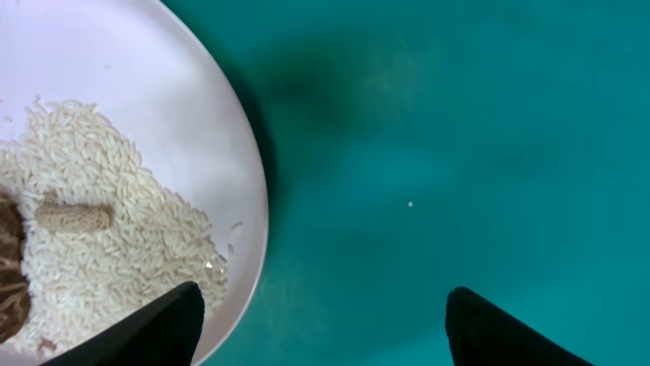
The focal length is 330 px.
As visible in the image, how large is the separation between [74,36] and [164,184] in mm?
66

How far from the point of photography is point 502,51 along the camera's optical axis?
133mm

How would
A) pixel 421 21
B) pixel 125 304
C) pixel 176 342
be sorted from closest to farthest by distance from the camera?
pixel 176 342, pixel 421 21, pixel 125 304

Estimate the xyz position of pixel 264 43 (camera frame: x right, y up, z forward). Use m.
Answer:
(-0.025, 0.056, 0.132)

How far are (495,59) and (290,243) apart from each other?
0.117 metres

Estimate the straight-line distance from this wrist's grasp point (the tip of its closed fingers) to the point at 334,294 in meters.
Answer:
0.066

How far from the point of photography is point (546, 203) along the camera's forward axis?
0.488 ft

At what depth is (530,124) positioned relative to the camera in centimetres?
14.0

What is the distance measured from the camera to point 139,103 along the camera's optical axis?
135mm

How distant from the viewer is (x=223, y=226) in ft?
0.482

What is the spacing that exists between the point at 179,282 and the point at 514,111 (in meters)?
0.166

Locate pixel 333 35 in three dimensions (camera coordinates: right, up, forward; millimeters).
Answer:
(3, 59, 131)

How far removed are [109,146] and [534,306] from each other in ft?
0.685

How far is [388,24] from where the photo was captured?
131 millimetres

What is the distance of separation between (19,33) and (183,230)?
99 millimetres

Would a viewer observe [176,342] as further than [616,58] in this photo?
No

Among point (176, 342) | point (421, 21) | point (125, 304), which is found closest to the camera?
point (176, 342)

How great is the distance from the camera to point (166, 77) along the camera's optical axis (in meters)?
0.132

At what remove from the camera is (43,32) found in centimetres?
12.8

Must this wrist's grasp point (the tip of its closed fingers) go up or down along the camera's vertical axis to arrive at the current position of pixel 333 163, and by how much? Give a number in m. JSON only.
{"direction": "up", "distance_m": 0.043}

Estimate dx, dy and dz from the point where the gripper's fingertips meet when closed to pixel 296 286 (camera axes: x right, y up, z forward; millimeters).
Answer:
(-14, -15, 62)

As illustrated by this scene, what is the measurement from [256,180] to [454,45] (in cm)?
9.9

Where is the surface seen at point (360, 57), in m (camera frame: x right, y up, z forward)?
(0.014, 0.051, 0.133)

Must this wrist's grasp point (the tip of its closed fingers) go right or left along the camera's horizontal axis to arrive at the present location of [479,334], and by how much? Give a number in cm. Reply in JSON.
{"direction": "right", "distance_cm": 3.7}

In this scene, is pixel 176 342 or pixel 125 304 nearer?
pixel 176 342

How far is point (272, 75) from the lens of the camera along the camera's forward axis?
0.442 ft

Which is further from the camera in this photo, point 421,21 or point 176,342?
point 421,21
